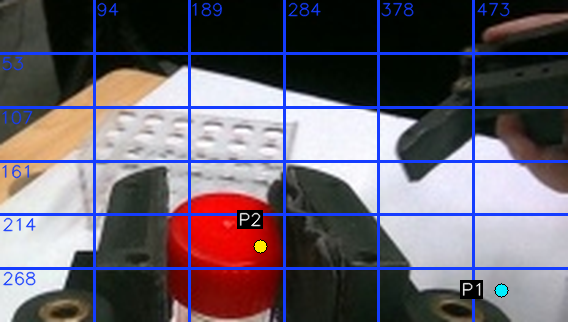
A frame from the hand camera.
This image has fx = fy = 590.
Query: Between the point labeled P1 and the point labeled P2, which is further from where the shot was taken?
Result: point labeled P1
